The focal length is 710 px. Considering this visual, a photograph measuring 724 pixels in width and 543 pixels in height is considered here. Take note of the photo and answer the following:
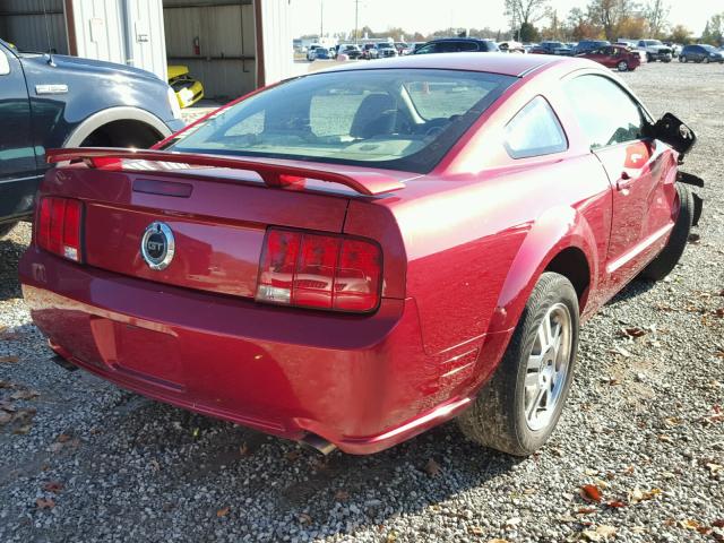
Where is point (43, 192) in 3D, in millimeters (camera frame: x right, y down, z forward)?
(-1222, -302, 2725)

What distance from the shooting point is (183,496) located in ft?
8.57

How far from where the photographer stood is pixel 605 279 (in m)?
3.43

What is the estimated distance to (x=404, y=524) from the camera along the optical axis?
2.48 meters

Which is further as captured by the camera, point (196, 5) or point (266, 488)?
point (196, 5)

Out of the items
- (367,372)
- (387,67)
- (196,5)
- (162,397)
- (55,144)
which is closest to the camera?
(367,372)

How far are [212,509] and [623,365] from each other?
234 centimetres

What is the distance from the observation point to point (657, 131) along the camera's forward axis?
13.6 ft

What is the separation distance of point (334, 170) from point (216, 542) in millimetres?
1311

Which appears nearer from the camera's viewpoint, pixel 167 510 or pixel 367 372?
pixel 367 372

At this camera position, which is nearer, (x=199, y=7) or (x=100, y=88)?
(x=100, y=88)

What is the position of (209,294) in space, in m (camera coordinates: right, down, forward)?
(-0.48, 0.07, 2.25)

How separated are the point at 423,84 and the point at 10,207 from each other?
2.93 meters

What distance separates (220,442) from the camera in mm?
2953

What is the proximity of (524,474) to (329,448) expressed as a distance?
1.00 m

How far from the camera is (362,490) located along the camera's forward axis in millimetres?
2652

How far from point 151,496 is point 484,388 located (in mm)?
1285

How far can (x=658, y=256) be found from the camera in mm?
4969

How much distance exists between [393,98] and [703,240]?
4399mm

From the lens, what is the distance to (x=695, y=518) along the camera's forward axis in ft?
8.39

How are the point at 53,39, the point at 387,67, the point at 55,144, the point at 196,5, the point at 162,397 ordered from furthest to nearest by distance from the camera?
1. the point at 196,5
2. the point at 53,39
3. the point at 55,144
4. the point at 387,67
5. the point at 162,397

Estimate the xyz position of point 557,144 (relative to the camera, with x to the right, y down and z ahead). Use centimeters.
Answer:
(85, -56, 310)

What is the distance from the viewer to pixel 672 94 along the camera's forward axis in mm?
25109
